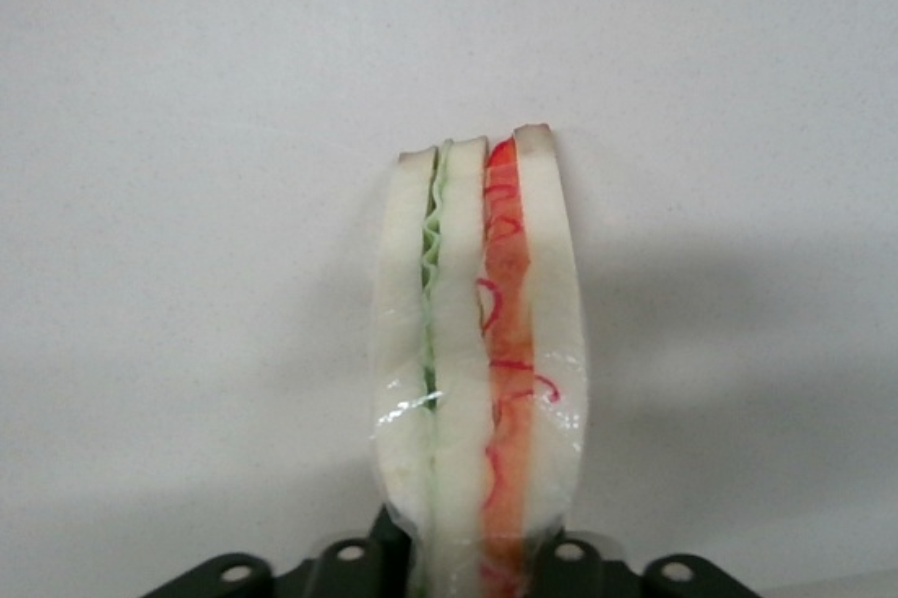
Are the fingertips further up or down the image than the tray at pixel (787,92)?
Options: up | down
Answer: down
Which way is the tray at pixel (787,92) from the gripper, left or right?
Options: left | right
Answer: right
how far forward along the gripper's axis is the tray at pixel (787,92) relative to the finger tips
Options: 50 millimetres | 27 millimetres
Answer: 50 millimetres
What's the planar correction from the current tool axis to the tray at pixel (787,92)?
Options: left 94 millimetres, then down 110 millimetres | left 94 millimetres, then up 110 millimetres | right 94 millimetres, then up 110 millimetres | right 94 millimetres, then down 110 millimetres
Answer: right 94 millimetres, then up 110 millimetres
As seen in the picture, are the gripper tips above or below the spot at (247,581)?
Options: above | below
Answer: above
